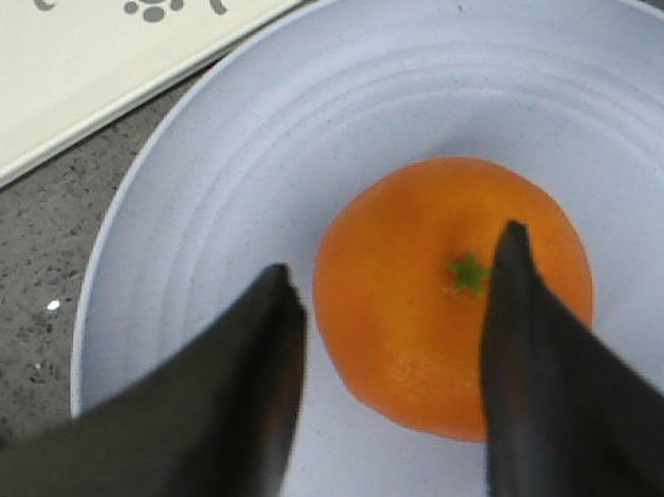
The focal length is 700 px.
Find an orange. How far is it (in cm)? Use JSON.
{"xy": [403, 259], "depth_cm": 16.9}
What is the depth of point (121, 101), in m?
0.23
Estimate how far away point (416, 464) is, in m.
0.21
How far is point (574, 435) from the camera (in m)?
0.08
